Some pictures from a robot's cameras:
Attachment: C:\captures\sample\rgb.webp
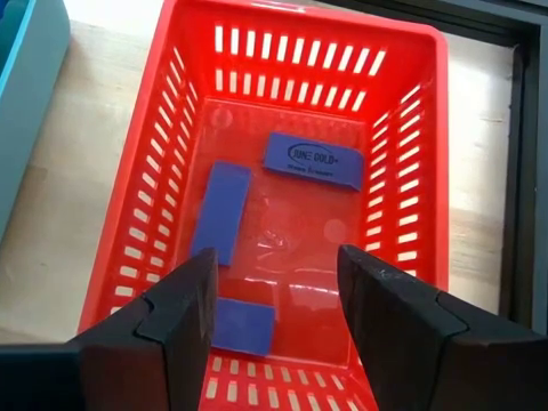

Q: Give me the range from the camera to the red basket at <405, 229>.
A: 152mm
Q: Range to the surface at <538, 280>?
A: 174mm
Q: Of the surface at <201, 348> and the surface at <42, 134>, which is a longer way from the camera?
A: The surface at <42, 134>
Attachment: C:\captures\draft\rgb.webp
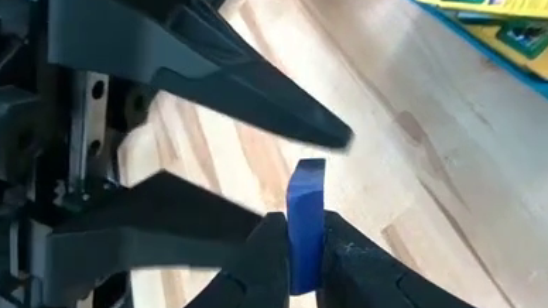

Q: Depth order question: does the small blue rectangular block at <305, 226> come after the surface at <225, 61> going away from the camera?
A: No
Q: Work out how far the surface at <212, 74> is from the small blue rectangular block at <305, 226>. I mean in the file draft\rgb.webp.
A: 48mm
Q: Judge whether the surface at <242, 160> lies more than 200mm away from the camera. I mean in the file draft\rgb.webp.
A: Yes
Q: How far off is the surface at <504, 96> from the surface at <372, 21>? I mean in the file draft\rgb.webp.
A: 144mm
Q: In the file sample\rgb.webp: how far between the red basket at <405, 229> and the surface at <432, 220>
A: 15mm
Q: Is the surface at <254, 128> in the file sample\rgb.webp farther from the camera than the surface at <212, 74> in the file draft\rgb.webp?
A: Yes
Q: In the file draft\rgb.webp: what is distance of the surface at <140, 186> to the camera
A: 147mm
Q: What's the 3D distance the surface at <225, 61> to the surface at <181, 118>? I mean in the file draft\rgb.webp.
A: 493mm
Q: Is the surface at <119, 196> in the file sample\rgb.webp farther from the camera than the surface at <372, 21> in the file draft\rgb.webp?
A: No
